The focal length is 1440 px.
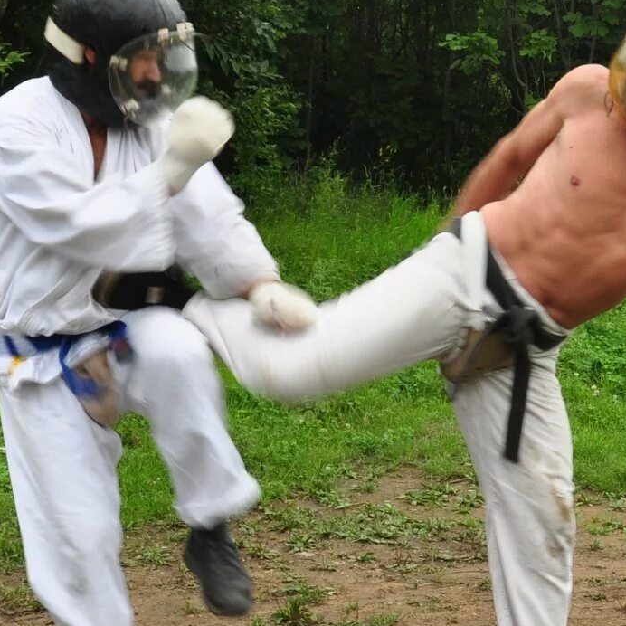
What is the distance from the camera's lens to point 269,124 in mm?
12248

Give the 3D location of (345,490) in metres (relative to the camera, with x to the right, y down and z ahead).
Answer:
(0.16, 0.86, 7.00)

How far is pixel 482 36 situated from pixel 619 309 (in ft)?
16.5

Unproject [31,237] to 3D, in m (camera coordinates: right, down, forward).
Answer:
(-0.73, -0.20, 3.73)

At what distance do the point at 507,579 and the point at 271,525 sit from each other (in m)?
2.63

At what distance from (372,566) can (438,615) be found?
0.63m

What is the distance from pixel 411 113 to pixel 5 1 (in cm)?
632

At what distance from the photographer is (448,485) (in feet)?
23.5

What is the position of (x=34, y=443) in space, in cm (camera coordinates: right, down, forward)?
(-76, 36, 397)

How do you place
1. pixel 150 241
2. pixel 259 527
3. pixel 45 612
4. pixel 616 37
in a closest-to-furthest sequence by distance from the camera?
pixel 150 241, pixel 45 612, pixel 259 527, pixel 616 37

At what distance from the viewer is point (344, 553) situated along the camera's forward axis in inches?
244

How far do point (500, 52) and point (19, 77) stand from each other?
5132 millimetres

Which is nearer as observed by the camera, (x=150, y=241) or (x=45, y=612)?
(x=150, y=241)

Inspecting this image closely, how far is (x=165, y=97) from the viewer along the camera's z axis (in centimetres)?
392

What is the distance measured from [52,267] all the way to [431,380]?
4.92 metres

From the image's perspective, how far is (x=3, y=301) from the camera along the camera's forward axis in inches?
156

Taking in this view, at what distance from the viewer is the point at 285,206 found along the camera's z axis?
11882 mm

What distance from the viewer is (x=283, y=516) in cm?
656

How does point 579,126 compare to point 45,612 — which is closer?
point 579,126

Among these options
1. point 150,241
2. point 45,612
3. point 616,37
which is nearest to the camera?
point 150,241

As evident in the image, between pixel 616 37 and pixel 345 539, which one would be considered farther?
pixel 616 37

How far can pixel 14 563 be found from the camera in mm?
5969

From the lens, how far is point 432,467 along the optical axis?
7296mm
